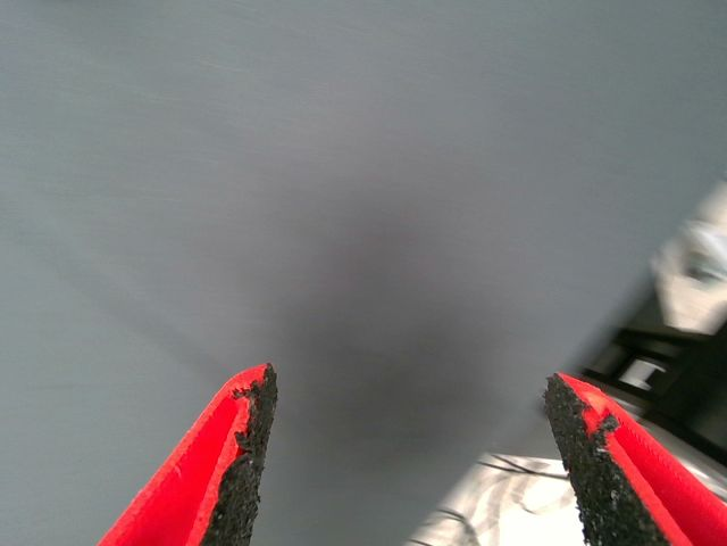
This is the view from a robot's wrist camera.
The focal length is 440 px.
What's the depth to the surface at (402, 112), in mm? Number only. 187
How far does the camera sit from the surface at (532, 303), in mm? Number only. 211
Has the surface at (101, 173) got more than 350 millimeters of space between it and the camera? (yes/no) No.
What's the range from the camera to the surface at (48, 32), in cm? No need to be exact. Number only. 16
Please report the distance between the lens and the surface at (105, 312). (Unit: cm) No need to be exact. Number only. 18
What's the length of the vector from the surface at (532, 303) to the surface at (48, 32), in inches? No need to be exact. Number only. 9
